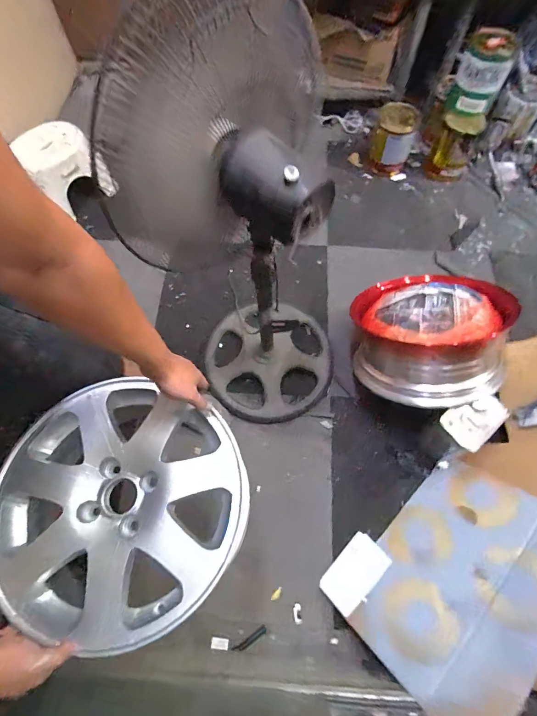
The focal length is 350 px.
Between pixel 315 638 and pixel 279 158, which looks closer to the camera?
pixel 279 158

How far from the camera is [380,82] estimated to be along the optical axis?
1.443m

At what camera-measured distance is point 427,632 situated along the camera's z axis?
30.20 inches

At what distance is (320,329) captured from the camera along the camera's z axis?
46.51 inches

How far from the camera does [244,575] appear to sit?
3.066 feet

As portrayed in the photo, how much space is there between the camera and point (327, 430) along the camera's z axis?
3.511ft

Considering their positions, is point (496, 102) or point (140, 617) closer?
point (140, 617)

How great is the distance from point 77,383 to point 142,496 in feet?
0.805

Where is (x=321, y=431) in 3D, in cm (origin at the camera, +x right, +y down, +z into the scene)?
(16.1, 22.2, 107.0)

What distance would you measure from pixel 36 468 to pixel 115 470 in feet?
0.401

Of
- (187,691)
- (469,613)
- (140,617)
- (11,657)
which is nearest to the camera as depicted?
(11,657)

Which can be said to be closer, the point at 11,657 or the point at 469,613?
the point at 11,657

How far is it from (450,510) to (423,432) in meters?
0.214

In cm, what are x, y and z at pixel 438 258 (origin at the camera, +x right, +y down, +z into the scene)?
(64.7, -38.0, 134.0)

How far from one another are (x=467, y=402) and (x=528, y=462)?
0.786 feet

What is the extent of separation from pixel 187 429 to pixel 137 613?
0.279m

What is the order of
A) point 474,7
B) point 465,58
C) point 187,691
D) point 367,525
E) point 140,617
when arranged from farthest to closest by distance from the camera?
1. point 474,7
2. point 465,58
3. point 367,525
4. point 187,691
5. point 140,617

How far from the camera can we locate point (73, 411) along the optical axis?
2.124 feet

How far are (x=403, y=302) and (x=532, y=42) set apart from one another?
151.2cm

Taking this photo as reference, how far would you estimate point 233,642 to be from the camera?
0.859m

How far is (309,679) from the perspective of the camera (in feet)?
2.411

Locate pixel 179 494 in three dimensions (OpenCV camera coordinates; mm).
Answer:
(-147, 224, 579)

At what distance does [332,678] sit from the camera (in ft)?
2.431
